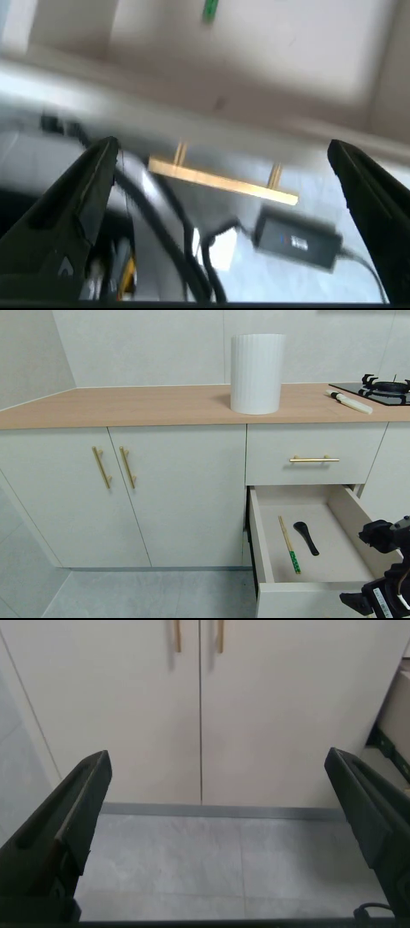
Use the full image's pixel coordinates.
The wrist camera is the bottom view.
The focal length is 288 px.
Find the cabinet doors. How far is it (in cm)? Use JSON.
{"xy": [271, 698], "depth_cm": 66.8}
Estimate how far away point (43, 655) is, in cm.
62.1
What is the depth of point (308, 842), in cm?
93.5
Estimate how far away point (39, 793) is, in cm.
81.4
